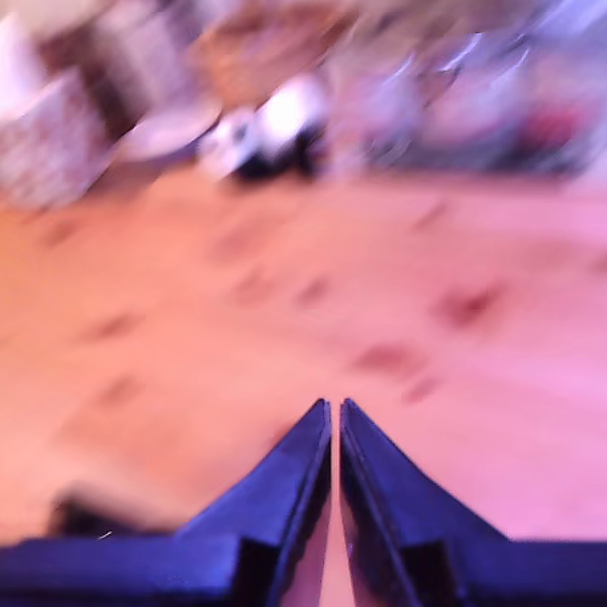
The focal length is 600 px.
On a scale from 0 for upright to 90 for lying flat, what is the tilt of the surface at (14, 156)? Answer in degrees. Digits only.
1
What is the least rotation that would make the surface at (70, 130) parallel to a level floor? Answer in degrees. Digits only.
90
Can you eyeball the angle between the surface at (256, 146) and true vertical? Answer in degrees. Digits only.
18
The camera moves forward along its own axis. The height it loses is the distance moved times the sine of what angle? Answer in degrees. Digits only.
40
